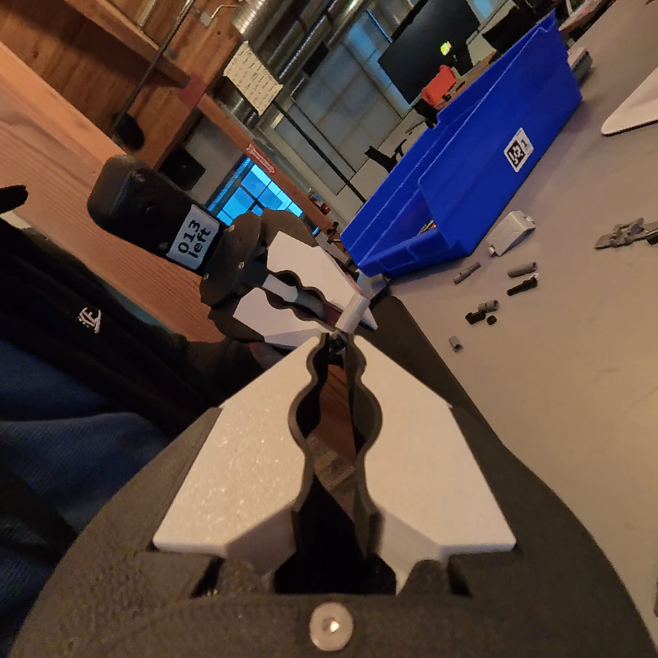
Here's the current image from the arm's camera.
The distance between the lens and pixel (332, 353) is 14.8 cm.
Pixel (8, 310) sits 26.4 cm from the camera.
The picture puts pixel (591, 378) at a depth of 19.7 cm.
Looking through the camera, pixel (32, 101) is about 66.2 cm away.
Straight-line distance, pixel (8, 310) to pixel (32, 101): 59.2 cm.
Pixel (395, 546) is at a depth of 6.5 cm.
